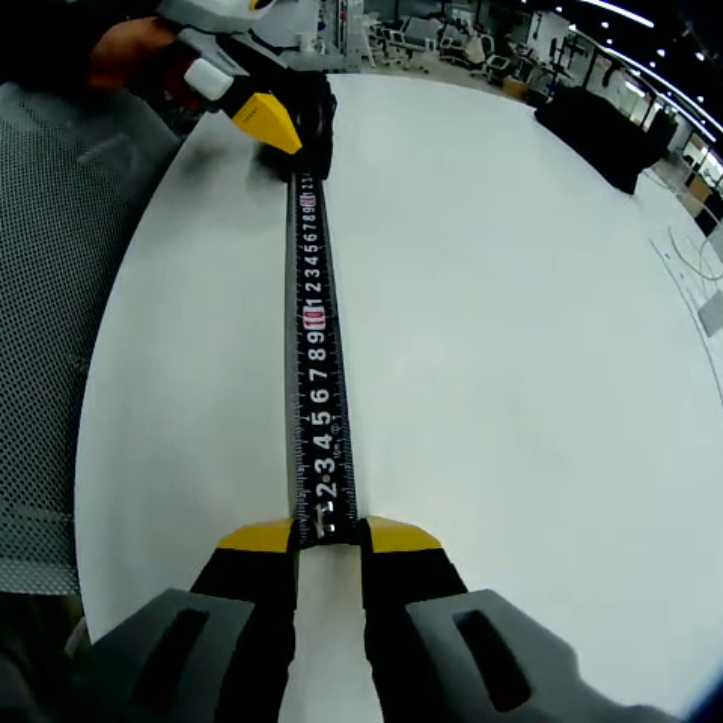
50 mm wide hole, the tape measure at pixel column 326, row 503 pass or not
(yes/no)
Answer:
yes
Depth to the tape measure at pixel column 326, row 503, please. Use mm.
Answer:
117 mm
